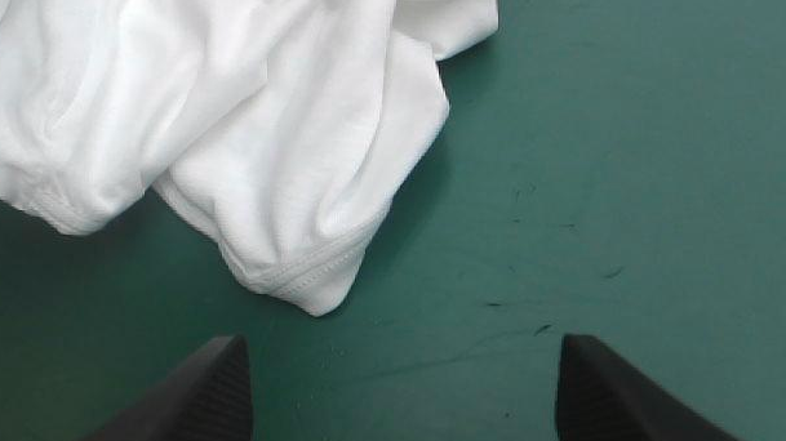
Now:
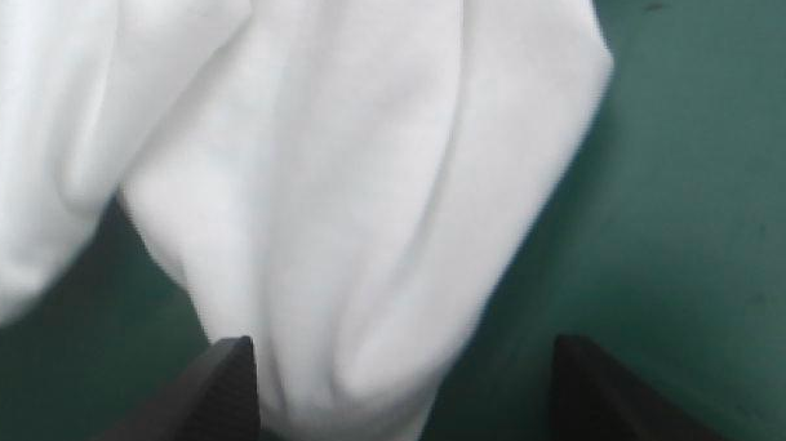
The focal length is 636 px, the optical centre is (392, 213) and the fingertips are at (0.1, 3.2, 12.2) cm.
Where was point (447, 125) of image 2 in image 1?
[374, 128]
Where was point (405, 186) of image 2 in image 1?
[354, 148]
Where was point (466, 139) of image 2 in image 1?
[382, 134]
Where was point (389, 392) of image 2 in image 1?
[344, 237]
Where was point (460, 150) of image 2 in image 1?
[379, 138]
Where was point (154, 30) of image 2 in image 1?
[223, 76]
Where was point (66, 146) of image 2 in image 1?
[149, 136]
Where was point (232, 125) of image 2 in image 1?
[248, 136]
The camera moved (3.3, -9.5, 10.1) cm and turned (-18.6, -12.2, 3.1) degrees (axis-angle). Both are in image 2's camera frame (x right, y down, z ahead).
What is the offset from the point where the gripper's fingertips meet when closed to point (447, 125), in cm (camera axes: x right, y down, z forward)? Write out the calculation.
Match in image 1: (374, 128)
Lens distortion: small
Corrected for the turn = (374, 128) rotated by (18.6, 12.2, -3.1) degrees = (506, -107)
Disparity in y = -107 - 125 = -232 px
Pixels from centre = -107 - 213 = -320 px
Depth = (focal length * move down - pixels from centre * move ahead) / disparity = (636 * (-9.5) - (-320) * 10.1) / (-232) = (-6042 - (-3232)) / (-232) = -2810 / (-232) = 12.1 cm
Right of the camera = (x - centre x) * depth / focal length = (447 - 392) * 12.1 / 636 = 1.0 cm
Down from the camera = (y - centre y) * depth / focal length = (125 - 213) * 12.1 / 636 = -1.7 cm
From the fingertips = (right, down, depth) - fingertips = (1.0, -1.7, 12.1) - (0.1, 3.2, 12.2) = (0.9, -4.9, -0.1) cm
Would the fingertips close on that exact spot? no
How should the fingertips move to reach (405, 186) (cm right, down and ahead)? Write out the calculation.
Match in image 1: (354, 148)
Lens distortion: small
Corrected for the turn = (354, 148) rotated by (18.6, 12.2, -3.1) degrees = (484, -80)
Disparity in y = -80 - 186 = -266 px
Pixels from centre = -80 - 213 = -293 px
Depth = (focal length * move down - pixels from centre * move ahead) / disparity = (636 * (-9.5) - (-293) * 10.1) / (-266) = (-6042 - (-2959.3)) / (-266) = -3082.7 / (-266) = 11.6 cm
Right of the camera = (x - centre x) * depth / focal length = (405 - 392) * 11.6 / 636 = 0.2 cm
Down from the camera = (y - centre y) * depth / focal length = (186 - 213) * 11.6 / 636 = -0.5 cm
From the fingertips = (right, down, depth) - fingertips = (0.2, -0.5, 11.6) - (0.1, 3.2, 12.2) = (0.1, -3.7, -0.6) cm
Would the fingertips close on that exact spot? no
